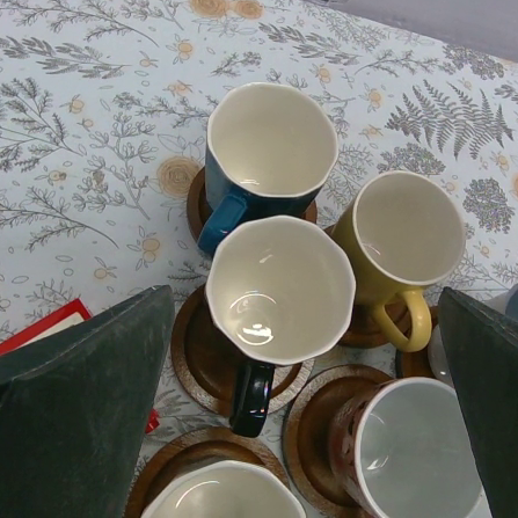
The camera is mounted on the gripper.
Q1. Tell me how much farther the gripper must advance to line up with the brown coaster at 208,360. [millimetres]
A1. 64 mm

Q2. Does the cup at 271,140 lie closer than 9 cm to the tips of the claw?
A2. no

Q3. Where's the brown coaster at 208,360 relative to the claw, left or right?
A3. left

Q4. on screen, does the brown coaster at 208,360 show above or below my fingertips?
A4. below

